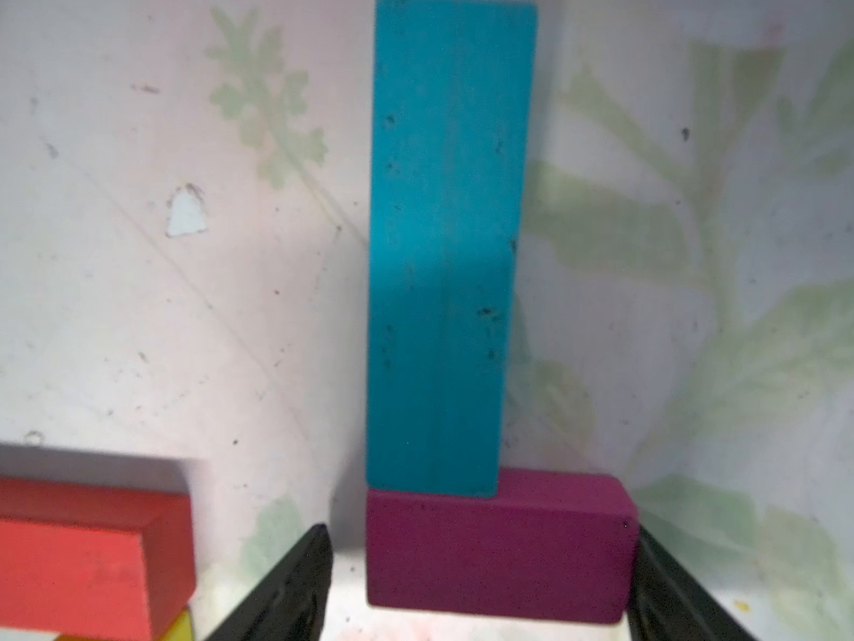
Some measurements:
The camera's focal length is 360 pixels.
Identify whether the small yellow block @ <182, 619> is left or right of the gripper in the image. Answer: Left
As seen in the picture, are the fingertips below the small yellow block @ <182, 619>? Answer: No
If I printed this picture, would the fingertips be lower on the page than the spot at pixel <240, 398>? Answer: Yes
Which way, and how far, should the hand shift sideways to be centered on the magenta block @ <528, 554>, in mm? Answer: 15 millimetres to the right
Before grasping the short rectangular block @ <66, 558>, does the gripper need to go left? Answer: Yes
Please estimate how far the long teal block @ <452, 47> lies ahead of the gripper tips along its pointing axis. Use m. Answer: 0.016 metres
